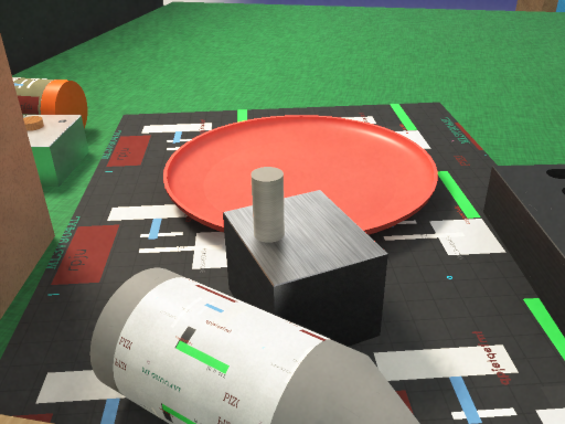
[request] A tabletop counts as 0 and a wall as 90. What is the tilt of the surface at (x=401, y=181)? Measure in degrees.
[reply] 11 deg
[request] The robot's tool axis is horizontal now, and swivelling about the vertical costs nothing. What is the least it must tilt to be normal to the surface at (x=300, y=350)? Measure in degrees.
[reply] 86 deg
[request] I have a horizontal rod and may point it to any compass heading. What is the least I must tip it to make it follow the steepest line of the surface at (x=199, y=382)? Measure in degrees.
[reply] 52 deg
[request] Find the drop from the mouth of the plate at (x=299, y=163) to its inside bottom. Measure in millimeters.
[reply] 15 mm
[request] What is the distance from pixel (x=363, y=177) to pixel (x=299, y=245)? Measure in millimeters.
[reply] 196 mm
